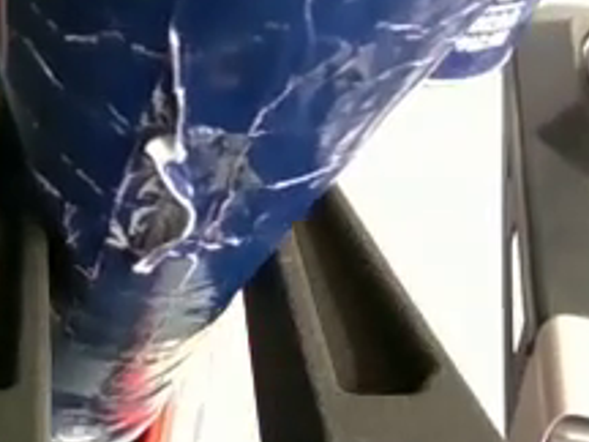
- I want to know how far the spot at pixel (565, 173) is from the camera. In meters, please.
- 0.519 m
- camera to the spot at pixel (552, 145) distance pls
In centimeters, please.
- 52.4 cm
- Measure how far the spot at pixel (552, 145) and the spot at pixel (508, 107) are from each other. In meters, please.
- 0.033 m
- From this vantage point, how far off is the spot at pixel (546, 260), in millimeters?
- 489 mm
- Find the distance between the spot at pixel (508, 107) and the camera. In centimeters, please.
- 54.0 cm
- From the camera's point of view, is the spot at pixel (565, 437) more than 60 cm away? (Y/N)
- N
